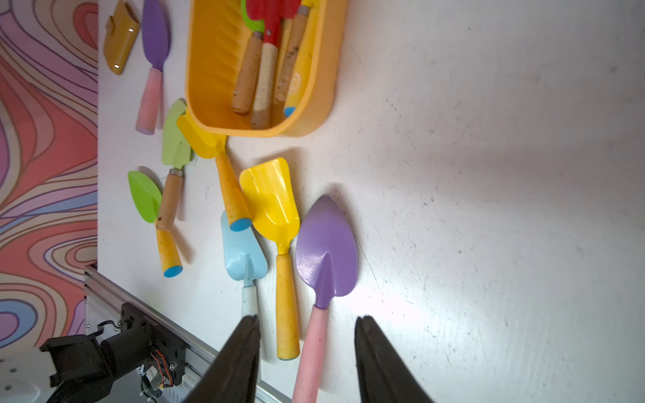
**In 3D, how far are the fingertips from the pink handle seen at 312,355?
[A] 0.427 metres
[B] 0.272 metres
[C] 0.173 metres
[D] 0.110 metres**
C

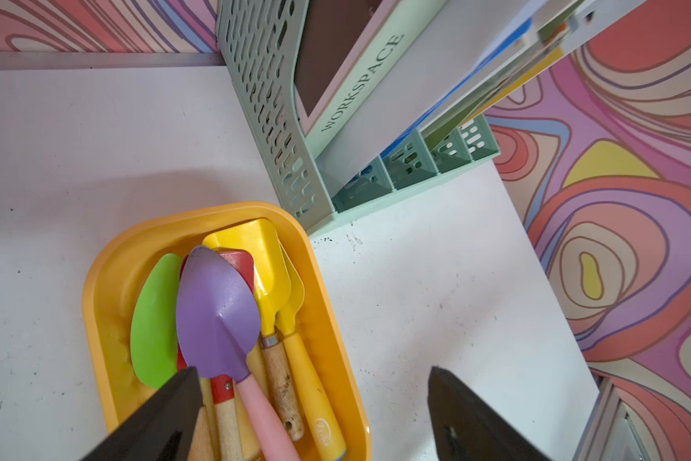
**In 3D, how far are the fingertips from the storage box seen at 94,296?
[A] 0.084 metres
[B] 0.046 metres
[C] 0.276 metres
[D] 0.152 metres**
D

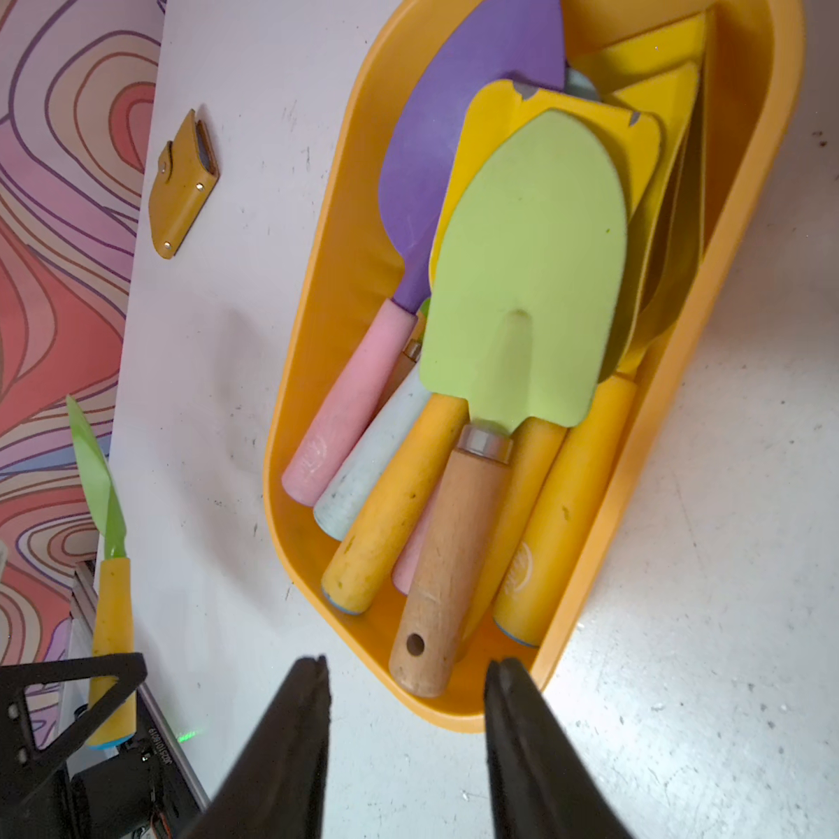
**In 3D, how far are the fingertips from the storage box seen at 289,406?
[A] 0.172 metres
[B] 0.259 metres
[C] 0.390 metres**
A

